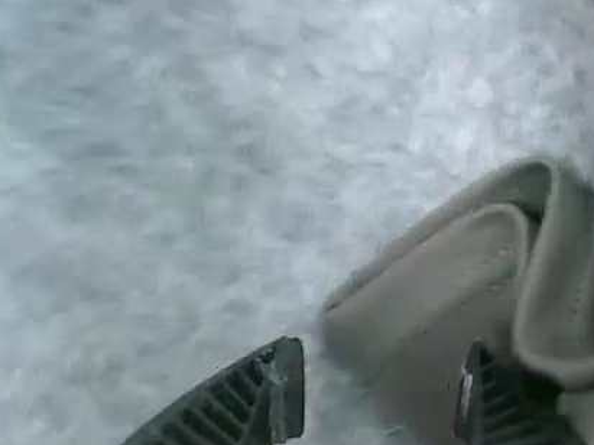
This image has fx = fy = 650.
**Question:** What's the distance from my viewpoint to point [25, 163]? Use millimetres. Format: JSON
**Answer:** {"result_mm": 136}

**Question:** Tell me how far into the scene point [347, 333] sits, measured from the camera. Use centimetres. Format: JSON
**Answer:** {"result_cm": 13.7}

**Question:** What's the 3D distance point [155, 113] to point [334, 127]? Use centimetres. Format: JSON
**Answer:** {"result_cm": 3.5}

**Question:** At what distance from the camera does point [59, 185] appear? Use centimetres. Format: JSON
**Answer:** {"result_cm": 13.6}

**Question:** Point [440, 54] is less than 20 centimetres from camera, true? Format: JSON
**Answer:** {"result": true}

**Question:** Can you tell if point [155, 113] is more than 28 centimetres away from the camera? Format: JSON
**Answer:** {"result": false}

